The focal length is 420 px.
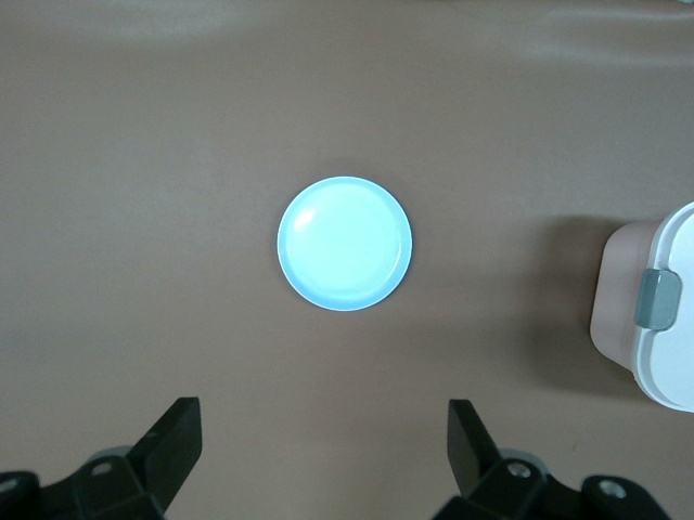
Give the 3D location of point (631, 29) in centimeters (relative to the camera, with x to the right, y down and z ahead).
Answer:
(39.2, -32.8, 58.2)

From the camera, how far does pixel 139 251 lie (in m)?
0.598

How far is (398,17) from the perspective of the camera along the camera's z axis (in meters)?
0.579

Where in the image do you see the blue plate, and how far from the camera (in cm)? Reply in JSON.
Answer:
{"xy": [345, 244], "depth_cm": 59.5}

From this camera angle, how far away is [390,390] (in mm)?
614

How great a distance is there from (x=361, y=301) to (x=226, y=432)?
28.1cm

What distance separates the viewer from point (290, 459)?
620 mm

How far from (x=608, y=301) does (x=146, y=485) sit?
589 millimetres

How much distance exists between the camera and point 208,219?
0.596 m

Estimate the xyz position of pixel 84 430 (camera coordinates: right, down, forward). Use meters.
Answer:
(-0.394, 0.246, 0.615)

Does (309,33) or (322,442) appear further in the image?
(322,442)

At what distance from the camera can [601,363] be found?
2.013 ft

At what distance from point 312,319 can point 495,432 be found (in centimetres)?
31.9

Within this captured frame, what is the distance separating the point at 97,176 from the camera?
1.938ft

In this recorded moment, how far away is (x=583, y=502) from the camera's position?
97mm

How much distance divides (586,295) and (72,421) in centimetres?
77.6
